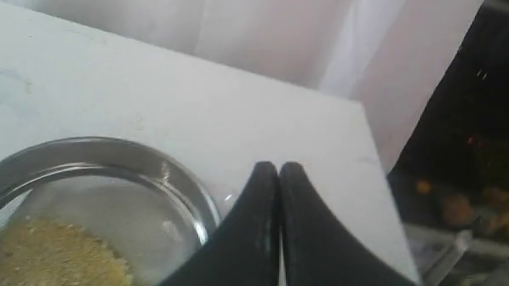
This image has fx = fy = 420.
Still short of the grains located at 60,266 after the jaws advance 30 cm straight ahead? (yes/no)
No.
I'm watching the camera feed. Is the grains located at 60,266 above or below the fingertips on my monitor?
Below.
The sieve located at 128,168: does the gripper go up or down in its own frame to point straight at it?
Down.
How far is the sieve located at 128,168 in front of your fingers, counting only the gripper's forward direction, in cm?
Approx. 27.9 cm.
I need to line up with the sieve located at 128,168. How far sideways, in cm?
Left: 14.6 cm.
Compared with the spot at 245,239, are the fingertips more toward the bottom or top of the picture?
Top.
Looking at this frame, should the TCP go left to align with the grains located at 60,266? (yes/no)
Yes.
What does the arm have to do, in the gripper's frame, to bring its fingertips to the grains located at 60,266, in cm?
Left: 16.7 cm / down: 17.8 cm / forward: 16.4 cm.
